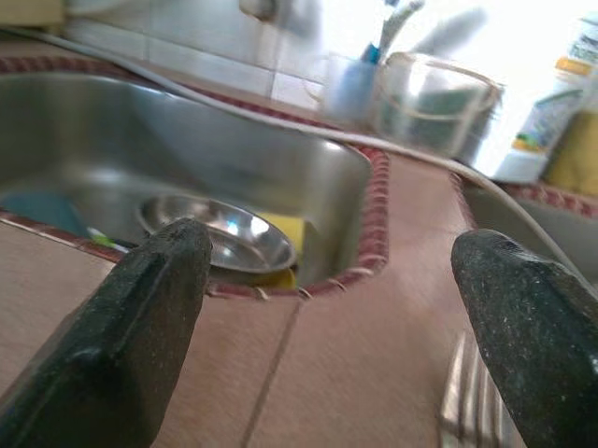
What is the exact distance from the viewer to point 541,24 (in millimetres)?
363

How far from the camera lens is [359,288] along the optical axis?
0.183 meters

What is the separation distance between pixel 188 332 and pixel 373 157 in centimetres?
35.4

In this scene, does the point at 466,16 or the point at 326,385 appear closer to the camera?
the point at 326,385

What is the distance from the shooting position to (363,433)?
116 millimetres

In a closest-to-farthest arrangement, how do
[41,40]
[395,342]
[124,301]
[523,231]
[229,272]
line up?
[124,301]
[395,342]
[229,272]
[523,231]
[41,40]

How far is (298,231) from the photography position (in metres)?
0.477

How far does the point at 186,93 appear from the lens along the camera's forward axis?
46.1cm

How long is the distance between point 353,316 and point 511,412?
90 mm

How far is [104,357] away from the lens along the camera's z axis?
0.054 meters

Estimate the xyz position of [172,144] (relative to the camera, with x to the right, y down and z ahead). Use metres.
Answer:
(-0.164, -0.098, 0.493)

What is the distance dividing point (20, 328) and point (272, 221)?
0.367 metres

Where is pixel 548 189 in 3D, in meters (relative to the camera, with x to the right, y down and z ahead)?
(0.294, -0.035, 0.439)

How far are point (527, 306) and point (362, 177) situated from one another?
0.333 m

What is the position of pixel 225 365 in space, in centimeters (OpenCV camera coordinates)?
(-2.4, 5.0, 12.7)

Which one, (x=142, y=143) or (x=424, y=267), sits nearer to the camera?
(x=424, y=267)

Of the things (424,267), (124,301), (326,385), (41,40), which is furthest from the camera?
(41,40)

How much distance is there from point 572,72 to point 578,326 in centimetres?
40.6

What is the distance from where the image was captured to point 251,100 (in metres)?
0.490

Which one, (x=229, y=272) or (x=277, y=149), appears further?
(x=277, y=149)

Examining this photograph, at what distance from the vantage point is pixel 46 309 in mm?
130

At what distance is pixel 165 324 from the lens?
0.071m

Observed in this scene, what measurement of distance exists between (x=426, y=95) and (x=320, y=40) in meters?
0.181
